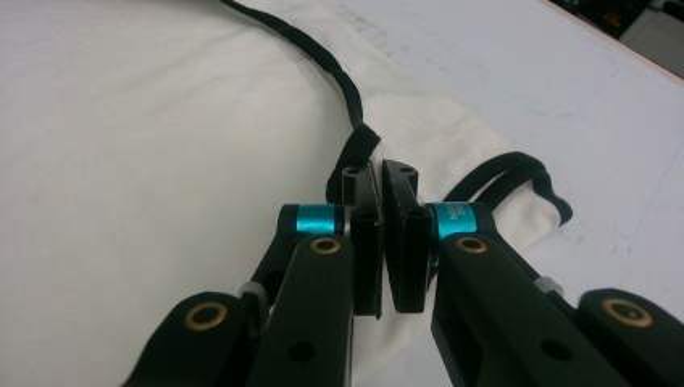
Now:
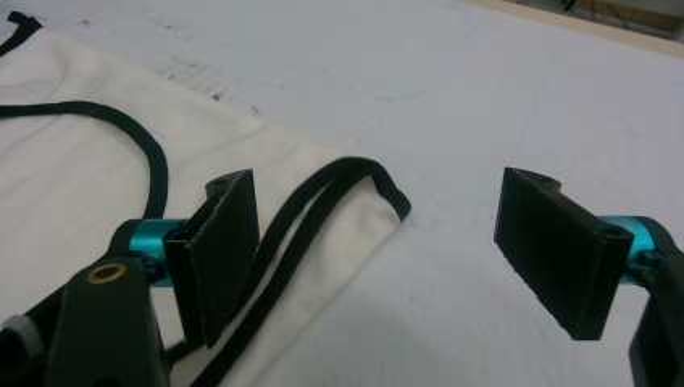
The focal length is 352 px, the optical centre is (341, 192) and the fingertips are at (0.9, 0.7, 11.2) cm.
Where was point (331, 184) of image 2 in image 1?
[507, 172]
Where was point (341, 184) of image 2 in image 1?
[516, 176]
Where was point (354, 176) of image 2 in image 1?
[527, 172]
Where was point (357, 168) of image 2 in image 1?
[529, 166]
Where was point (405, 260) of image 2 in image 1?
[557, 261]
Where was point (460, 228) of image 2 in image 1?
[602, 250]
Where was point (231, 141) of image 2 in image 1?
[415, 93]
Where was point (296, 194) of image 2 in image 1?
[476, 170]
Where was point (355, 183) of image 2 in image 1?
[528, 179]
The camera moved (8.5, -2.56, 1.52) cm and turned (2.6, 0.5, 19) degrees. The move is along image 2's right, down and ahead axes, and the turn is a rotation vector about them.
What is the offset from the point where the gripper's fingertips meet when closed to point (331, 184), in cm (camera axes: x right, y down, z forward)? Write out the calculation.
In image 1: (507, 172)
Lens distortion: small
With the camera's turn undone = (507, 172) rotated by (-2.6, -0.5, -19) degrees = (490, 136)
Parallax in x = 490 - 331 = 159 px
Pixels from centre = 490 - 341 = 149 px
Depth = (focal length * move right - pixels from centre * move ahead) / parallax = (352 * 8.5 - 149 * 1.52) / 159 = (2992 - 226.48) / 159 = 2765.52 / 159 = 17.4 cm
Right of the camera = (x - centre x) * depth / focal length = (331 - 341) * 17.4 / 352 = -0.5 cm
Down from the camera = (y - centre y) * depth / focal length = (184 - 192) * 17.4 / 352 = -0.4 cm
Offset = (right, down, depth) - fingertips = (-0.5, -0.4, 17.4) - (0.9, 0.7, 11.2) = (-1.4, -1.1, 6.2) cm
Between the fingers? no
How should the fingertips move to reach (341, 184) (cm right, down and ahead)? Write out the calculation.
In image 1: (516, 176)
Lens distortion: small
With the camera's turn undone = (516, 176) rotated by (-2.6, -0.5, -19) degrees = (499, 137)
Parallax in x = 499 - 341 = 158 px
Pixels from centre = 499 - 341 = 158 px
Depth = (focal length * move right - pixels from centre * move ahead) / parallax = (352 * 8.5 - 158 * 1.52) / 158 = (2992 - 240.16) / 158 = 2751.84 / 158 = 17.4 cm
Right of the camera = (x - centre x) * depth / focal length = (341 - 341) * 17.4 / 352 = 0.0 cm
Down from the camera = (y - centre y) * depth / focal length = (184 - 192) * 17.4 / 352 = -0.4 cm
Offset = (right, down, depth) - fingertips = (0.0, -0.4, 17.4) - (0.9, 0.7, 11.2) = (-0.9, -1.1, 6.2) cm
Between the fingers? no
